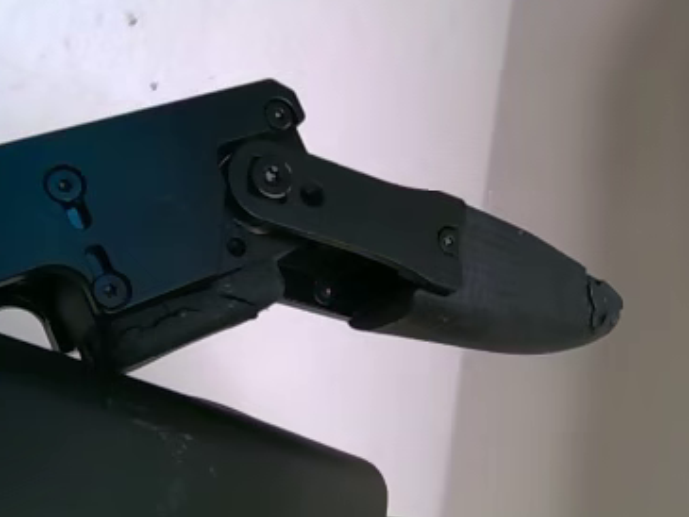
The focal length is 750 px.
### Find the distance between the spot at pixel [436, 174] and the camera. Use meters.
0.616 m

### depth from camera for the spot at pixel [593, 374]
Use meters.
0.707 m

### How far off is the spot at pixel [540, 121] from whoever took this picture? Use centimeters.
81.3 cm

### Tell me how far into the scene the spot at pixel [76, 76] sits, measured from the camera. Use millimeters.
256 mm

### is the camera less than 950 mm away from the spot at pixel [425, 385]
yep

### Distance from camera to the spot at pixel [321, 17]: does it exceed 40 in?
nope

